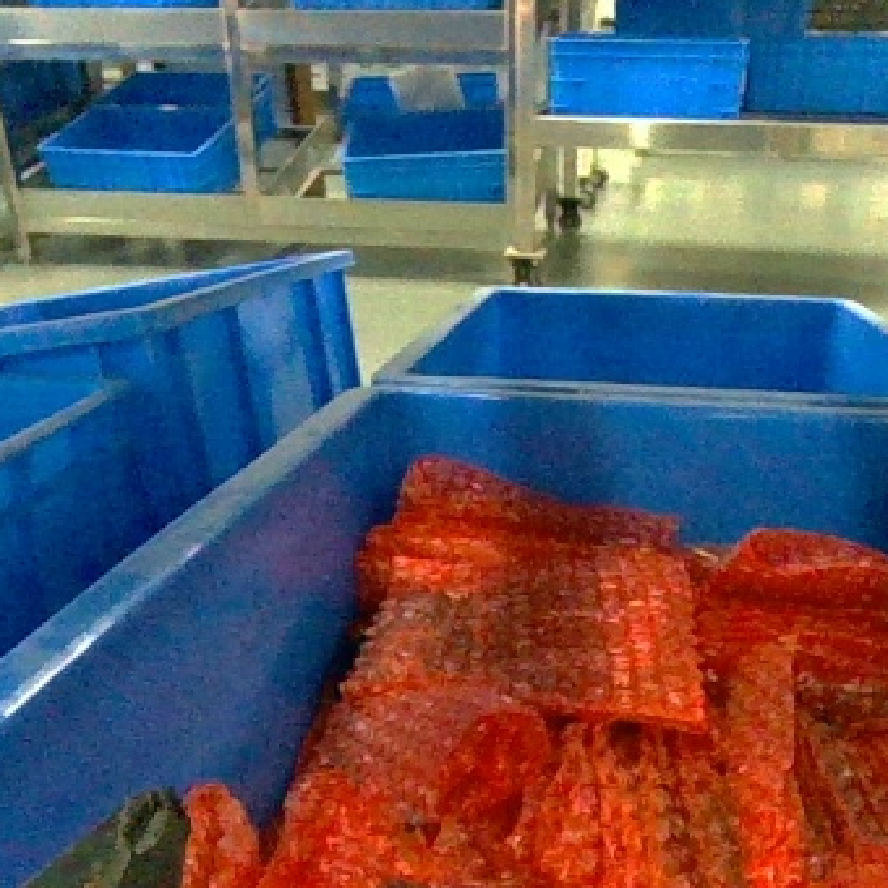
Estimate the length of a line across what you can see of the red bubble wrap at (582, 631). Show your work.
True size ≈ 14.2 cm
Edge pixels: (378, 613), (693, 642)
Size in pixels = √((693 − 378)² + (642 − 613)²) = 316 px
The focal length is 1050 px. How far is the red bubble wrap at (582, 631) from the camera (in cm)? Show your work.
Depth = focal length × true size ÷ size in pixels = 1050 × 14.2 ÷ 316 = 47.2 cm
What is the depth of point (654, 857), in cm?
33.5
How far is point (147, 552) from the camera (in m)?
0.32
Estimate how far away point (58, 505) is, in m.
0.51
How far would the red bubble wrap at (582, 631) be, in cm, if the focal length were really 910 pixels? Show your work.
Depth = focal length × true size ÷ size in pixels = 910 × 14.2 ÷ 316 = 40.9 cm
